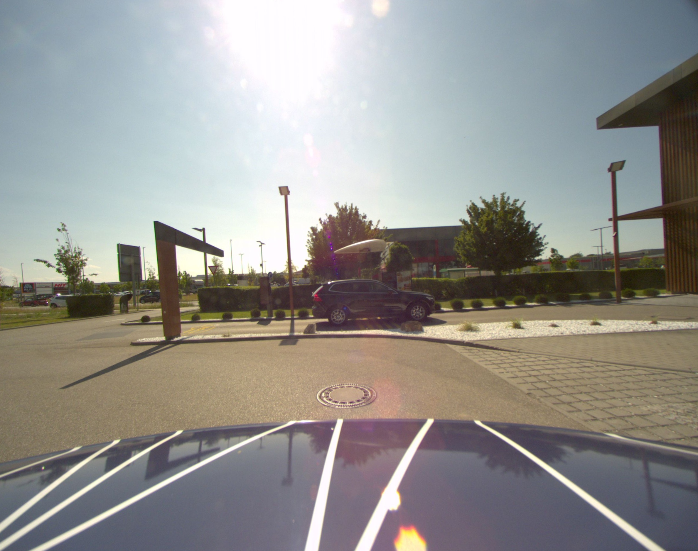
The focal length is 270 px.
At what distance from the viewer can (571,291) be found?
17.8 meters

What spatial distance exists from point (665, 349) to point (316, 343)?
712cm

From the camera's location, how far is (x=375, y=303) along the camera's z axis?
9388 mm

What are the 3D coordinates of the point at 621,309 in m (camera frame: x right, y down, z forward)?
(10.59, 1.33, 10.69)

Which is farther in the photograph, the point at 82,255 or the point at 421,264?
the point at 421,264

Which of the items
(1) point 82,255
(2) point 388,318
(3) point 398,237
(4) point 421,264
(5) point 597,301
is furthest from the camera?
(4) point 421,264

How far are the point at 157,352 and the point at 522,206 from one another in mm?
20103

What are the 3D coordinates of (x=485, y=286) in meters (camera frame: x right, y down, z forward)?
(8.80, 0.72, 17.48)

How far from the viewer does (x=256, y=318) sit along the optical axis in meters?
11.8

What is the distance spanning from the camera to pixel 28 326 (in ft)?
41.5

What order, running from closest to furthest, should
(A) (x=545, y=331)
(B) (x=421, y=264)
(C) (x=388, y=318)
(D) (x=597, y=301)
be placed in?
1. (A) (x=545, y=331)
2. (C) (x=388, y=318)
3. (D) (x=597, y=301)
4. (B) (x=421, y=264)

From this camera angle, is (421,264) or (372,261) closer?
(372,261)

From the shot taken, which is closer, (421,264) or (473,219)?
(473,219)

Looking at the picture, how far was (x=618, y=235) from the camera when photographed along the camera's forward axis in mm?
11772

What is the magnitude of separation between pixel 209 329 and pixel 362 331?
624cm

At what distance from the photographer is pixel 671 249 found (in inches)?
508

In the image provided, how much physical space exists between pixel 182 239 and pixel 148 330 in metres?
5.15

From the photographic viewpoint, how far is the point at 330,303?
939 centimetres

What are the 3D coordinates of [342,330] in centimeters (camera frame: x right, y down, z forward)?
(-21, 194, 939)

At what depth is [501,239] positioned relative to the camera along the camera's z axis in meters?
16.0

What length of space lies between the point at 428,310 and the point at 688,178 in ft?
43.9

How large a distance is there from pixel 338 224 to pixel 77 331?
13.6 m

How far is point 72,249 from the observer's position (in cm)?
1721
